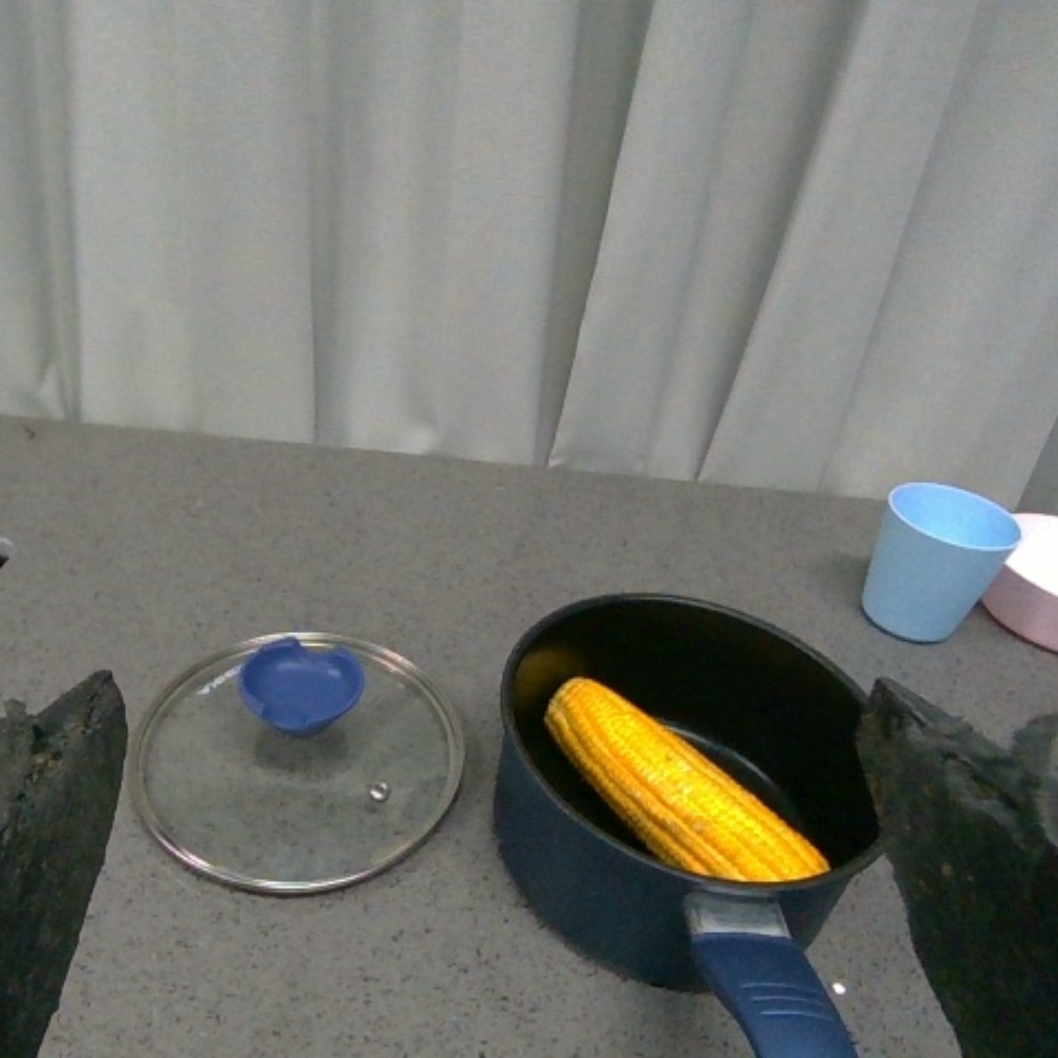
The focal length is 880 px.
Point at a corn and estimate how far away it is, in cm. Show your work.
Location: (673, 794)
Opposite edges: (643, 839), (708, 759)
Size in the image = sqrt((708 - 643)^2 + (839 - 759)^2) = 103 px
Physical size: about 4.6 cm
Distance from the camera = focal length * physical size / size in the image = 880 * 4.6 / 103 = 39.3 cm
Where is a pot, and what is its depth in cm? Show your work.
Location: (730, 682)
Opposite edges: (676, 987), (700, 602)
Size in the image = sqrt((700 - 676)^2 + (987 - 602)^2) = 386 px
Physical size: about 17.7 cm
Distance from the camera = focal length * physical size / size in the image = 880 * 17.7 / 386 = 40.4 cm
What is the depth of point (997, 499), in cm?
72.7
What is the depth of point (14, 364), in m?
0.73
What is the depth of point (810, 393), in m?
0.68
